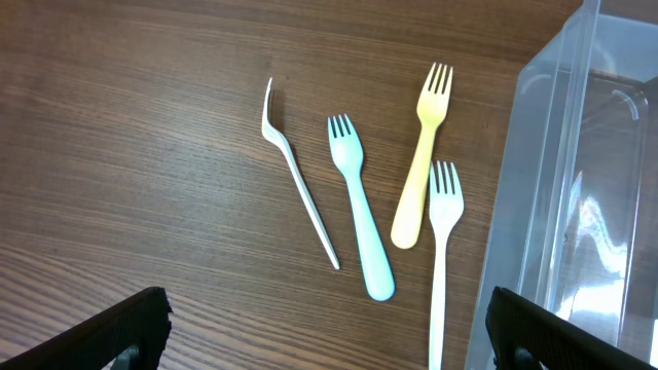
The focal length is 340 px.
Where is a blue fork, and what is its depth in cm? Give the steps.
Location: (343, 138)
Edges: (338, 116), (385, 299)
Apparent size = √((385 − 338)² + (299 − 116)²) = 189 px
True size ≈ 15.6 cm
Distance = focal length × true size / apparent size = 340 × 15.6 / 189 = 28.1 cm
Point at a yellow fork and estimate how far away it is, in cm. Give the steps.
Location: (435, 96)
Edges: (403, 248), (441, 64)
Apparent size = √((441 − 403)² + (248 − 64)²) = 188 px
True size ≈ 16.6 cm
Distance = focal length × true size / apparent size = 340 × 16.6 / 188 = 30.0 cm
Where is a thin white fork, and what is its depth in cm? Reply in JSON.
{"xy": [446, 198], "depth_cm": 26.5}
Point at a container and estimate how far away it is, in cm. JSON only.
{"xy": [572, 247], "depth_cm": 26.9}
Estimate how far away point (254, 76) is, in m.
0.298
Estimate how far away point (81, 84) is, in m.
0.300
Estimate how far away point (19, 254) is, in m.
0.275
